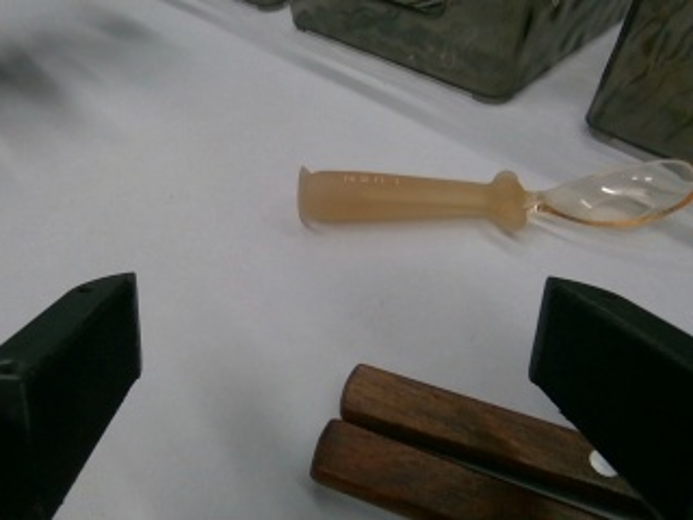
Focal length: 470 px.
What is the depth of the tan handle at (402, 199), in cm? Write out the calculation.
Actual span ≈ 7.7 cm
Edges: (299, 199), (524, 201)
Span in the image = √((524 − 299)² + (201 − 199)²) = 225 px
Distance from the camera = focal length × actual span / span in the image = 470 × 7.7 / 225 = 16.1 cm
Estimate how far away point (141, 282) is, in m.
0.174
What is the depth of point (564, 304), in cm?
8.4
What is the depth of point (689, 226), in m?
0.154
